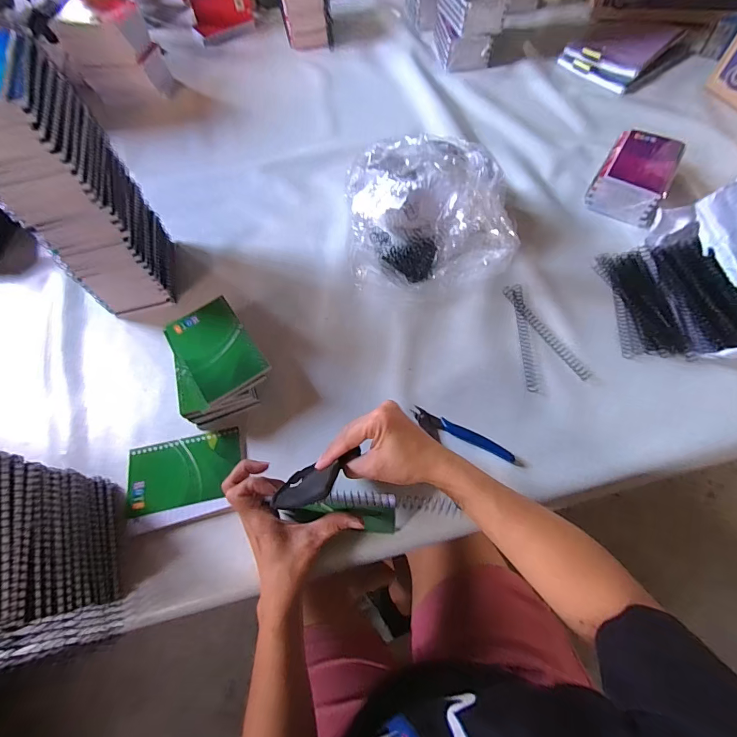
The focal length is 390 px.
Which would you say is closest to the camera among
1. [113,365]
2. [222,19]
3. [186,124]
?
[113,365]

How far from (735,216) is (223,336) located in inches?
23.59

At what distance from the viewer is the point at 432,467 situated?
355mm

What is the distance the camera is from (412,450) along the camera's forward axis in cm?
35.6

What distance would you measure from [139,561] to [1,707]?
37.52 inches

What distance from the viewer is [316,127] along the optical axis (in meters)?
0.753

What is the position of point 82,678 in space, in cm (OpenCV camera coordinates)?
(-69.6, 75.5, 96.0)

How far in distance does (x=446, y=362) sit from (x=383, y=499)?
0.711 feet

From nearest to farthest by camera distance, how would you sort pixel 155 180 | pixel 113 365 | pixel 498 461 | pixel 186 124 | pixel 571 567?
1. pixel 571 567
2. pixel 498 461
3. pixel 113 365
4. pixel 155 180
5. pixel 186 124

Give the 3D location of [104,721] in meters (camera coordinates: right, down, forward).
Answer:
(-0.636, 0.848, 0.948)

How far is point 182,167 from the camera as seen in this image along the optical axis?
700 mm

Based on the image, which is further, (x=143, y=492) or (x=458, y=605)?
(x=458, y=605)

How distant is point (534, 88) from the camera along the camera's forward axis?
0.756 meters

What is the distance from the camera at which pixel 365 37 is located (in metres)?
0.876

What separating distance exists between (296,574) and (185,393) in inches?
9.28

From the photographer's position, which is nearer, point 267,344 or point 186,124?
point 267,344

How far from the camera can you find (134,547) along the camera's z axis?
41.1cm

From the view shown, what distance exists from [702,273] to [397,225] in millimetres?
403

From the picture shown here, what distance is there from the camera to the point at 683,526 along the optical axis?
43.29 inches

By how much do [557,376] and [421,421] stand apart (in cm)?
17.8

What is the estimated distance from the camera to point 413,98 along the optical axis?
77.0cm

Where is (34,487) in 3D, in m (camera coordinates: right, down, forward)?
(-0.289, 0.103, 0.342)

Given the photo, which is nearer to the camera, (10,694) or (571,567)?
(571,567)
